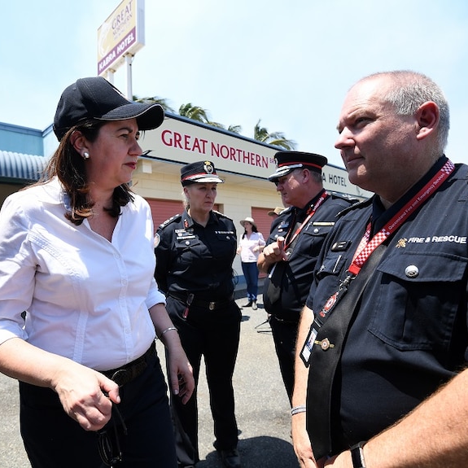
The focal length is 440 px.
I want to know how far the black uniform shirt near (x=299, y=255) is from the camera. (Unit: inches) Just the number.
73.1
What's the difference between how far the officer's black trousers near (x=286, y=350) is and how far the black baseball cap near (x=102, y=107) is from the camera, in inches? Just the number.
31.2
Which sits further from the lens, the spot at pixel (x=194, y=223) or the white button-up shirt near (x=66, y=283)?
spot at pixel (x=194, y=223)
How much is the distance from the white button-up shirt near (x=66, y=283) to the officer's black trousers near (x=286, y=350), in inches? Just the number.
45.1
